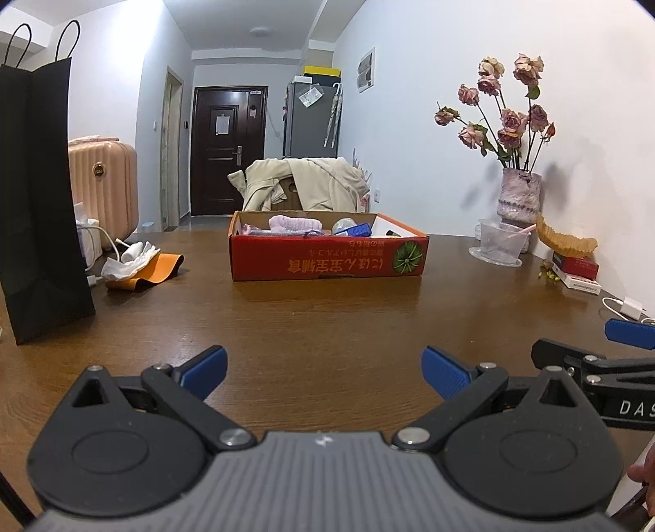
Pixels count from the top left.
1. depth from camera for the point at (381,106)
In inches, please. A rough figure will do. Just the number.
74
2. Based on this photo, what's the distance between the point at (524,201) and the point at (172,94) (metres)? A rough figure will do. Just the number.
4.25
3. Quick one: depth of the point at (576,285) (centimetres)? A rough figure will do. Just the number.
51
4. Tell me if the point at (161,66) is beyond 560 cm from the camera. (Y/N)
N
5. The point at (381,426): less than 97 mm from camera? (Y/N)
N
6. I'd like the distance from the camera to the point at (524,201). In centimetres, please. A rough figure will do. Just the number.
70
